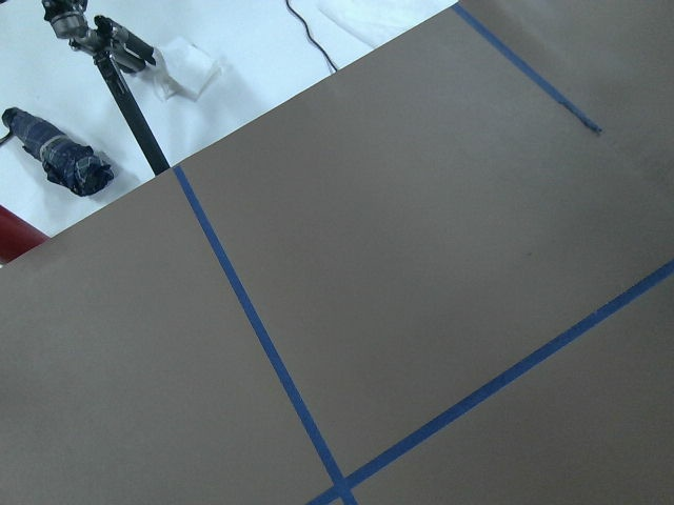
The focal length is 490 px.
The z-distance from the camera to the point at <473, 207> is 49.3 centimeters.
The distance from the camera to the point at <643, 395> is 39.8 centimeters.
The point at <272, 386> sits 45.1 centimeters from the camera.
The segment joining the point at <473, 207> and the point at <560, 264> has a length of 9.8 centimeters.
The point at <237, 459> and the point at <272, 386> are 6.8 centimeters apart.
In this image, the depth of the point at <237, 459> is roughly 42.9 centimeters.
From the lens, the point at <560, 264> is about 45.5 centimeters away.
